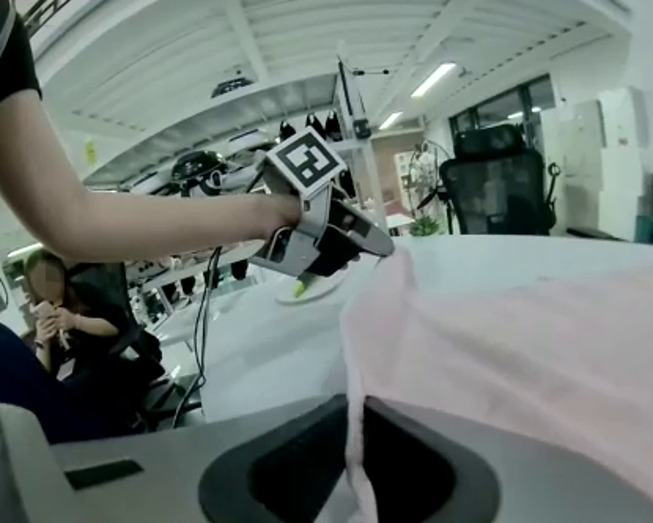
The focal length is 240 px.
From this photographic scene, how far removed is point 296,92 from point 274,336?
1.455 meters

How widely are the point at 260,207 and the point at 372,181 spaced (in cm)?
109.8

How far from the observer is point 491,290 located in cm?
29.9

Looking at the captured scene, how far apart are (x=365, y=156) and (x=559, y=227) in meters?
3.100

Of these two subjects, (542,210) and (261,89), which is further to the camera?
(261,89)

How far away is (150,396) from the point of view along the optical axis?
1118 mm

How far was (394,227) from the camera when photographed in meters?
2.399

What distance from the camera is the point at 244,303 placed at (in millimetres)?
559

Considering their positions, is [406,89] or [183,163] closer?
[183,163]

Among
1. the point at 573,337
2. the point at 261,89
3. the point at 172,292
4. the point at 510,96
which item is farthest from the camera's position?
the point at 510,96

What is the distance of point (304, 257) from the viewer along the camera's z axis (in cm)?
27.3

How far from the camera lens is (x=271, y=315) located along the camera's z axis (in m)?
0.451

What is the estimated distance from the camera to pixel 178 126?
121.3cm

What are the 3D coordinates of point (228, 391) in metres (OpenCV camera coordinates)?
(-0.128, 0.162, 0.269)

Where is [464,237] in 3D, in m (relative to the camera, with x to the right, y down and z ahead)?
(0.368, -0.071, 0.572)

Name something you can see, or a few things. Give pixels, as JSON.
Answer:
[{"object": "towel", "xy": [605, 359]}]

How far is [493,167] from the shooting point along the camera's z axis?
3.149 feet

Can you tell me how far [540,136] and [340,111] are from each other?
3782 millimetres
